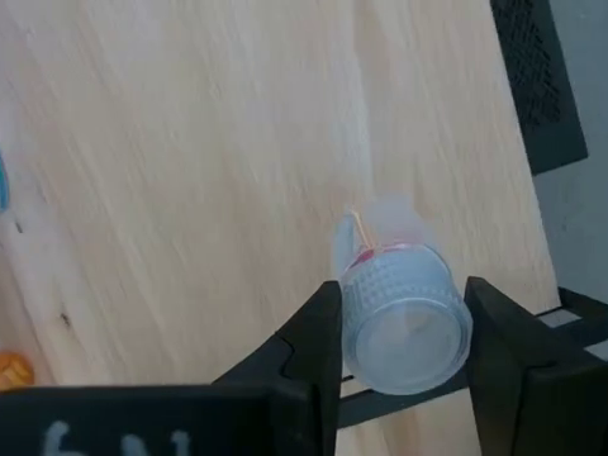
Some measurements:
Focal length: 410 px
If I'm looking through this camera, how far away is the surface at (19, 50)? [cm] 31.4
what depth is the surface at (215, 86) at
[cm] 17.0
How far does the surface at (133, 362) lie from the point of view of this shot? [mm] 178
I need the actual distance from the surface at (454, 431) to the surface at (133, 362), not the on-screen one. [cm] 27.6
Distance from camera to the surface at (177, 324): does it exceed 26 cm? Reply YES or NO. NO
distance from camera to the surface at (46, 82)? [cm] 17.1
